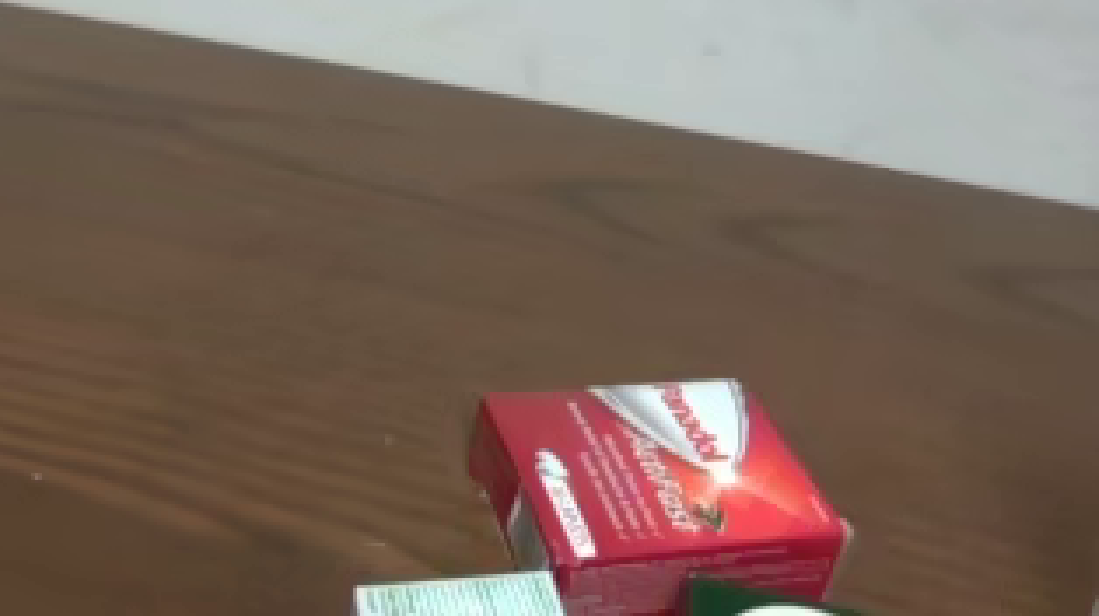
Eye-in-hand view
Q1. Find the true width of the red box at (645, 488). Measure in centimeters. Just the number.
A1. 9.3

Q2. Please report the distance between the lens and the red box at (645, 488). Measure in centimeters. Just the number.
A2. 32.5

